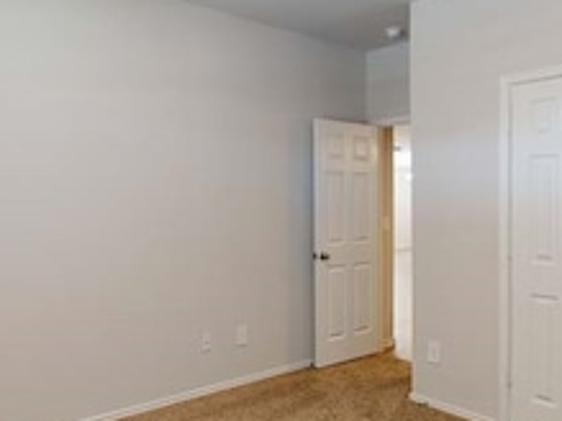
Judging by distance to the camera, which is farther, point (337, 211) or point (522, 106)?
point (337, 211)

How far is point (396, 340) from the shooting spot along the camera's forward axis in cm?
524

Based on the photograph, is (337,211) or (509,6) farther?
(337,211)

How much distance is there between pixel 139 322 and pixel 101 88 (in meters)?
1.42

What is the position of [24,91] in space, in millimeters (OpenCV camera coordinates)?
(-1379, -639, 2927)

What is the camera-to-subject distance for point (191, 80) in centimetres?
367

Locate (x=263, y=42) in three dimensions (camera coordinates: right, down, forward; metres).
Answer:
(-0.15, -1.23, 4.10)

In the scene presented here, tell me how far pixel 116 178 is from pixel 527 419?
8.84 feet

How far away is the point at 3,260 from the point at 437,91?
271 cm

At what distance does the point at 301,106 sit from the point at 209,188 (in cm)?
107

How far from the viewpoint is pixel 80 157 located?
10.3 ft

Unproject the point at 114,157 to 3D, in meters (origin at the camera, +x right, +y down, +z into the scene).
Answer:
(-1.00, -0.32, 3.30)

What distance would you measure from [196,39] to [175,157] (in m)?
0.81

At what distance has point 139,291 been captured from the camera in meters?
3.42

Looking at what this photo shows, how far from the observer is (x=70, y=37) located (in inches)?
122

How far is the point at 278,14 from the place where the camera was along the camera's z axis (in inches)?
154

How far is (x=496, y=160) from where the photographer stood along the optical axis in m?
3.30

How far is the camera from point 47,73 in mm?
3013

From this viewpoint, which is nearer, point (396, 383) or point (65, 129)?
point (65, 129)

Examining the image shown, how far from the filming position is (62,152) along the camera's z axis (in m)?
3.09

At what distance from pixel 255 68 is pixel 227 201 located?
3.27 ft
